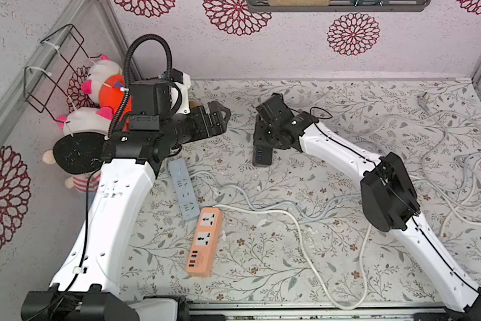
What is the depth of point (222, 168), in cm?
101.9
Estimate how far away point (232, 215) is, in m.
0.930
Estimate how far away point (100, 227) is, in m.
0.444
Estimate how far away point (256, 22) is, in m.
1.113
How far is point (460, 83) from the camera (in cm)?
124.6
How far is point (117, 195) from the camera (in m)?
0.474
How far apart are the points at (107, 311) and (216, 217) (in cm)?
50.4
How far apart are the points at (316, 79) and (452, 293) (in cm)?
78.6
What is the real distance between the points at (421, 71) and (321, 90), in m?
0.374
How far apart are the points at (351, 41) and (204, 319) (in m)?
0.885
